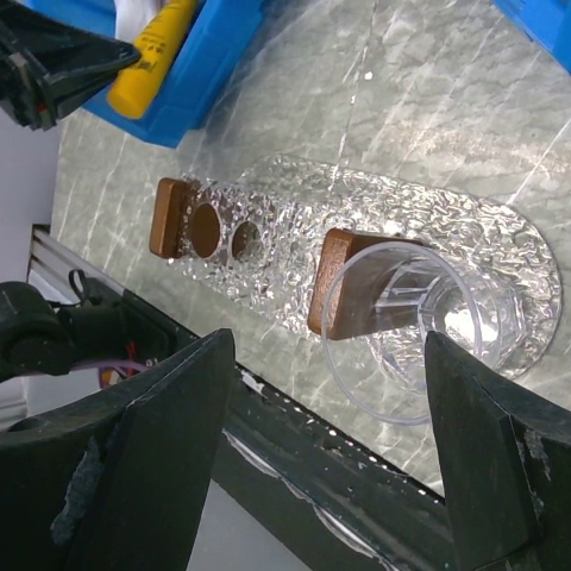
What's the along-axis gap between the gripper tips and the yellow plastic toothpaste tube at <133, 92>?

Around 0.263 m to go.

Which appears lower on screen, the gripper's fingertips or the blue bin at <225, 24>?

In the picture, the gripper's fingertips appear lower than the blue bin at <225, 24>.

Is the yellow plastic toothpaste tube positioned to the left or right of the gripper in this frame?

Pretty sure it's left.

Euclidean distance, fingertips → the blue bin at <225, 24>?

Looks like 0.317 m.

